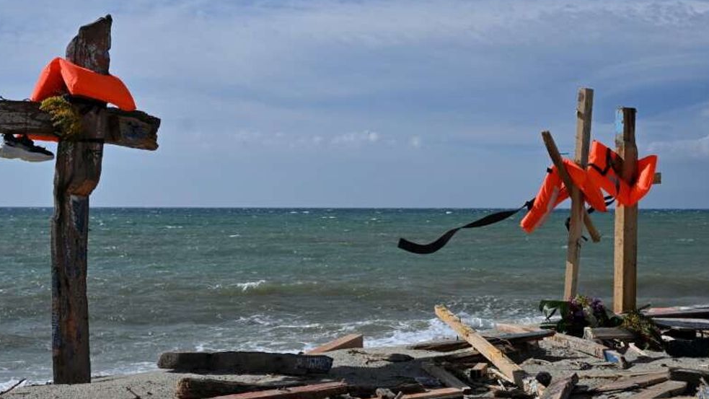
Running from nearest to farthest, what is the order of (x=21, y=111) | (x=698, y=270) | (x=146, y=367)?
(x=21, y=111), (x=146, y=367), (x=698, y=270)

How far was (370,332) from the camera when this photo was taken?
14592 mm

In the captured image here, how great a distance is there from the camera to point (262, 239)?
4673 cm

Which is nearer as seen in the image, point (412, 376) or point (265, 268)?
point (412, 376)

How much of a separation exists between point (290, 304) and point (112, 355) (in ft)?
23.8

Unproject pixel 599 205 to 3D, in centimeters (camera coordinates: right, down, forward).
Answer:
(309, 7, 1022)

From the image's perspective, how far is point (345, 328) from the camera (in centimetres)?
1502

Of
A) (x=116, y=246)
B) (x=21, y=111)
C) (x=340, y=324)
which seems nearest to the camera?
(x=21, y=111)

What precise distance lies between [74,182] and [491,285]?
697 inches

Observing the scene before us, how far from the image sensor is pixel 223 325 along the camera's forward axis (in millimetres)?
15662

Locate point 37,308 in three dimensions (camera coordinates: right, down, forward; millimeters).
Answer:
(-7051, 2426, 17673)

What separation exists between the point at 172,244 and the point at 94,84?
36351 mm

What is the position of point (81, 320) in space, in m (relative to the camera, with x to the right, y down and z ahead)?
(-2.52, 1.12, 7.34)

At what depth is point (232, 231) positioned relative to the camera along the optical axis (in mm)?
56552

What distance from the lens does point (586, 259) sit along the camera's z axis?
33763mm

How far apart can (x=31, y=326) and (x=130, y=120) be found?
9121 millimetres

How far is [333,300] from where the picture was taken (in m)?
20.0

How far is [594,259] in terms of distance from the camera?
34.0 meters

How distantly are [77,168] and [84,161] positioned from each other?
0.28 feet

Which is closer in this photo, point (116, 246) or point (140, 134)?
point (140, 134)

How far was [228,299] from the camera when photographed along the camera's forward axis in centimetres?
1956

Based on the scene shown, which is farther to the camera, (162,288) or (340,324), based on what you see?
(162,288)

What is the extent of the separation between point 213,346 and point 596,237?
6.44 m
